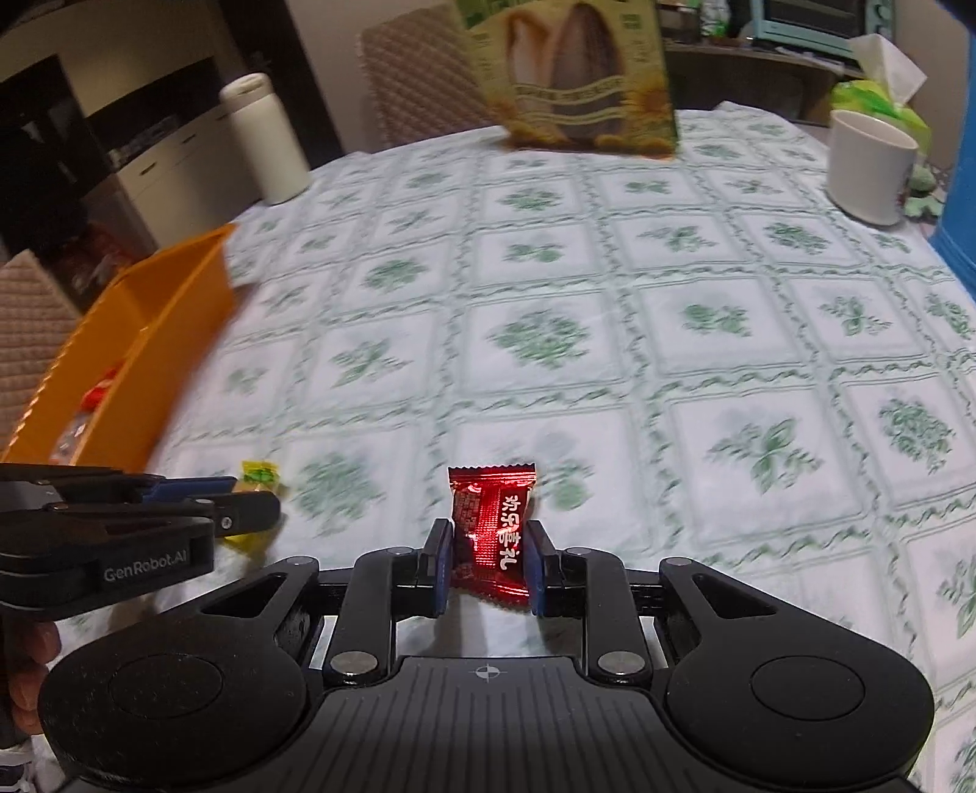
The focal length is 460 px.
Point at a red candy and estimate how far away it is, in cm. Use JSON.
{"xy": [493, 533], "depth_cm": 14.4}
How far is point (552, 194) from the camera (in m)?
0.346
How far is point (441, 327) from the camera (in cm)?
26.6
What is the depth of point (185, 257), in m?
0.335
